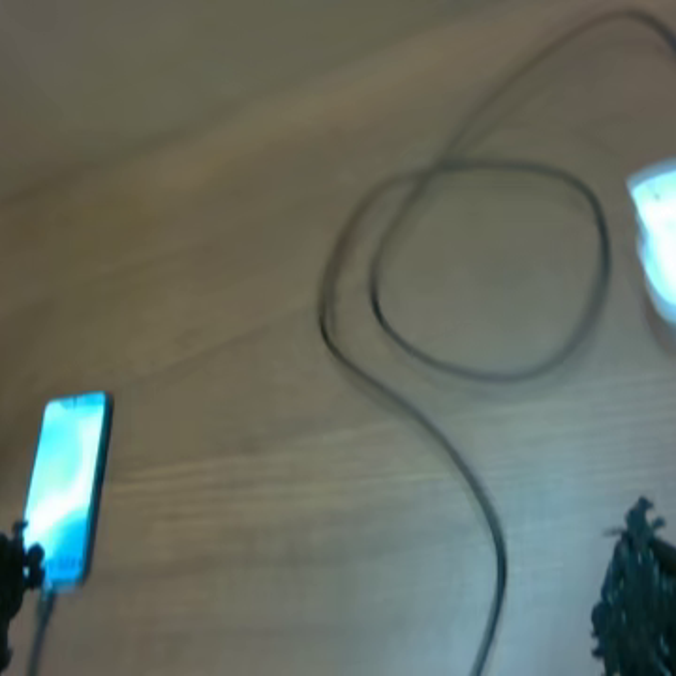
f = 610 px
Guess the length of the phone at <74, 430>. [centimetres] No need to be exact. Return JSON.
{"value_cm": 16}
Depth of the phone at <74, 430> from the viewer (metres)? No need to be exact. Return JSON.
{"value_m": 0.54}
